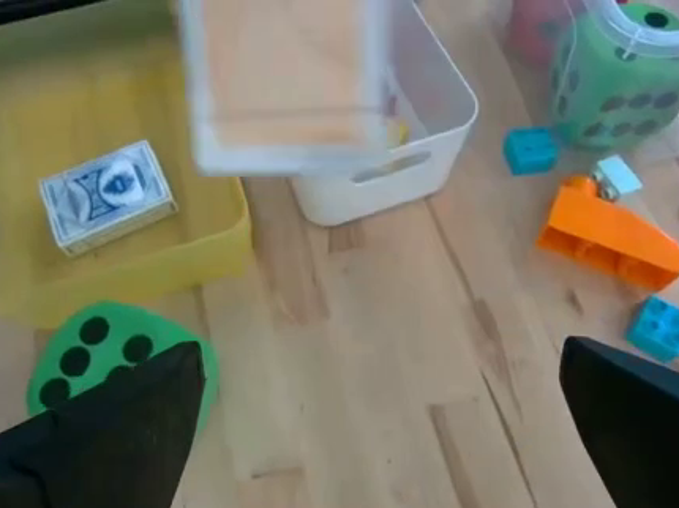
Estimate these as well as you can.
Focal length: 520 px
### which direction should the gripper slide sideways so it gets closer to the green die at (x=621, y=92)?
Right

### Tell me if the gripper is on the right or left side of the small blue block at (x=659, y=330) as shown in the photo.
Left

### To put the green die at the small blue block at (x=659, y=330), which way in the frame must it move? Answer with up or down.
Down

